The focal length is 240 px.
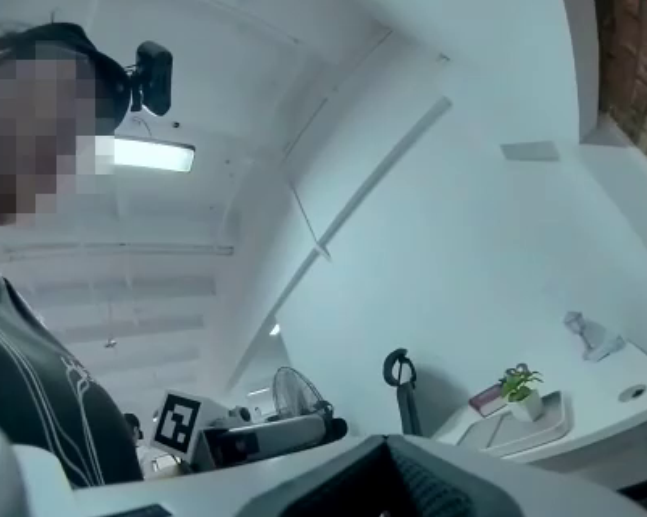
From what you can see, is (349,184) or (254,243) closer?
(349,184)

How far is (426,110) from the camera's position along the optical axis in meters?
1.164

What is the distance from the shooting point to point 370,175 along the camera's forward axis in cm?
143.0

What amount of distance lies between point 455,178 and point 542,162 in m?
0.400

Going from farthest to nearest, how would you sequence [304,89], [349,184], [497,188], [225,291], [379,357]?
[225,291] → [304,89] → [349,184] → [379,357] → [497,188]

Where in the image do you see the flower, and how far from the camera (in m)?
(520, 391), 0.396 m

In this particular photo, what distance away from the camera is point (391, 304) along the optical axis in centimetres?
127.6

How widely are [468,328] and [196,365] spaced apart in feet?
17.040

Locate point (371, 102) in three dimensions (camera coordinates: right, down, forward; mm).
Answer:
(263, -1030, 1502)

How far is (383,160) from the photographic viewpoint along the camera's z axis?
1369 mm

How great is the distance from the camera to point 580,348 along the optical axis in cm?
53.0

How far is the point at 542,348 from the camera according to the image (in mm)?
645

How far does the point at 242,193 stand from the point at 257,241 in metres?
0.580

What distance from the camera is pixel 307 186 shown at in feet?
6.438

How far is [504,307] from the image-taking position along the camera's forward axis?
2.618ft

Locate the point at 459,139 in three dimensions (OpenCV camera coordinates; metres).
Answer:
(0.620, -0.612, 1.043)

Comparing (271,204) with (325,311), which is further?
(271,204)

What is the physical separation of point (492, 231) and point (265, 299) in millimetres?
2063
